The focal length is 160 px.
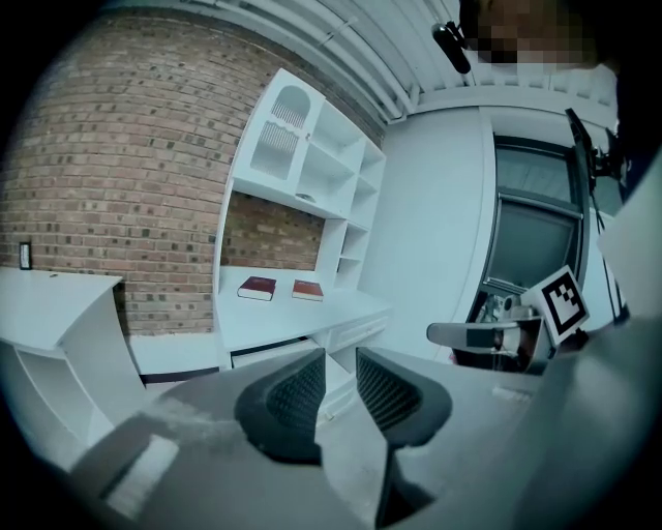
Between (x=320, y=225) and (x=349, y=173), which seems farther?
(x=320, y=225)

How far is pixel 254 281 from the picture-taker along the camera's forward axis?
2.528 ft

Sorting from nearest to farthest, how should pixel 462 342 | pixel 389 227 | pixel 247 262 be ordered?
pixel 462 342, pixel 247 262, pixel 389 227

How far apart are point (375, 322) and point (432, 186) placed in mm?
1179

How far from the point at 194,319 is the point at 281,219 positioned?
0.860 metres

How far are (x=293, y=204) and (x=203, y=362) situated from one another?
1200 mm

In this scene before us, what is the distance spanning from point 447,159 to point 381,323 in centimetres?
143.9

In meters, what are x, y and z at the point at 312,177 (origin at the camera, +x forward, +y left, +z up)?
(0.989, 0.170, 0.632)

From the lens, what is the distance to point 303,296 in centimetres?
80.6

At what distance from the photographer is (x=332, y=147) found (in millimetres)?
1014

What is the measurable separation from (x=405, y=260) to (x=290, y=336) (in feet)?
3.628

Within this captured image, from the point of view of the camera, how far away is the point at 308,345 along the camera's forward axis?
0.631 metres

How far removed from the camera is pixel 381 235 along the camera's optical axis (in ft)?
4.641

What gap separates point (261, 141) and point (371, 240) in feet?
3.923

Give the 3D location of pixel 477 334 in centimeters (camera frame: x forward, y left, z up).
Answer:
(13.1, -15.5, -7.4)

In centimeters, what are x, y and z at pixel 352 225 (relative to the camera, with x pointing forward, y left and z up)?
(107.1, -10.5, 30.4)

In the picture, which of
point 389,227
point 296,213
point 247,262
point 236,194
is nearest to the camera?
point 236,194

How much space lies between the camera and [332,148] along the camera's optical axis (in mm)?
1018

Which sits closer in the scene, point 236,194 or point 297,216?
point 236,194

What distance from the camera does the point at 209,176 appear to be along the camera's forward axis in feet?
2.079

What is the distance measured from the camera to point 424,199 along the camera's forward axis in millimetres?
1154

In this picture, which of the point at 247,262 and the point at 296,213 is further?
the point at 296,213

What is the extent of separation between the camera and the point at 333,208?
1.065m
